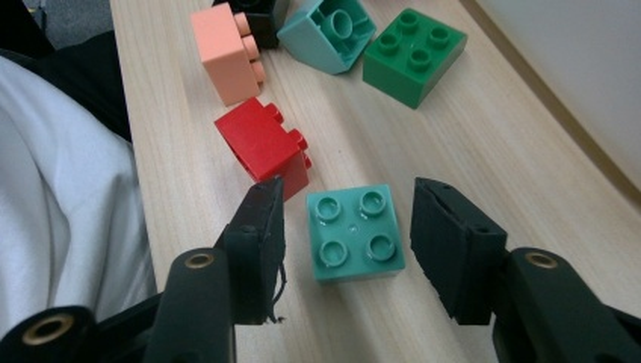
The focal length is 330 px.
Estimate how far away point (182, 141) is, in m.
0.159
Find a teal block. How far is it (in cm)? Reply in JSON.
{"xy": [325, 34], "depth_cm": 15.8}
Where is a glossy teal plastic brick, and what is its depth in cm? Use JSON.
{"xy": [357, 247], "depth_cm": 11.4}
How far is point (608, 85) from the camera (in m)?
0.120
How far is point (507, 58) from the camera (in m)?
0.165
